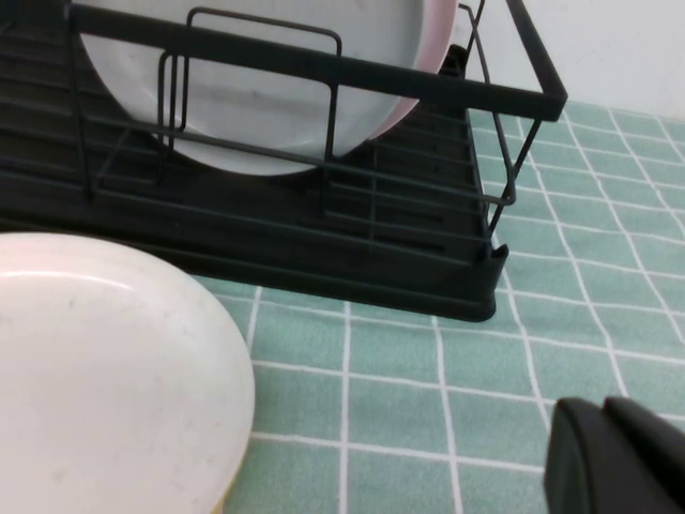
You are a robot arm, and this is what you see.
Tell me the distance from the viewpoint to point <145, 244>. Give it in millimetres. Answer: 318
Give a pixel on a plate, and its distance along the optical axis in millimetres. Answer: <108, 365>, 267mm
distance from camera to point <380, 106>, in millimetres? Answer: 330
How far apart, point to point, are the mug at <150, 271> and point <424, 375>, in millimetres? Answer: not in this picture
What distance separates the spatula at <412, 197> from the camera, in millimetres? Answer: not in frame
